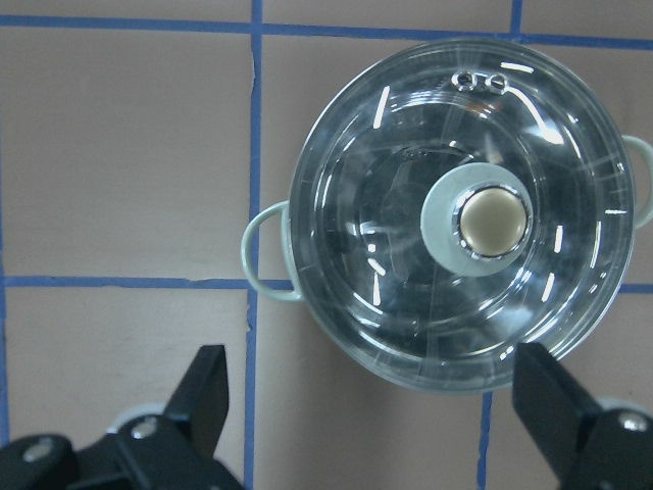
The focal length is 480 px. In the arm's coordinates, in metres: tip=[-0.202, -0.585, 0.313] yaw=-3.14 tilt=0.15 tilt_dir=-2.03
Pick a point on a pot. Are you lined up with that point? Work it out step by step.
Pot: at (461, 218)
Spot straight below the gripper: (332, 261)
Offset right in the picture ≈ 0.066 m
Offset up in the picture ≈ 0.044 m
Picture right, in the arm's axes = (cos(yaw), sin(yaw)) = (cos(-3.14), sin(-3.14)) = (-1.000, -0.002)
Picture up, in the arm's axes = (-sin(yaw), cos(yaw)) = (0.002, -1.000)
Move = offset right × picture right + offset up × picture up = 0.066 × (-1.000, -0.002) + 0.044 × (0.002, -1.000) = (-0.066, -0.044) m
New position = tip + move = (-0.202, -0.585) + (-0.066, -0.044) = (-0.268, -0.629) m
Length of the move = √((-0.066)² + (-0.044)²) = 0.079 m
Lined up (within 0.02 m)? 0.079 ≥ 0.02, so no
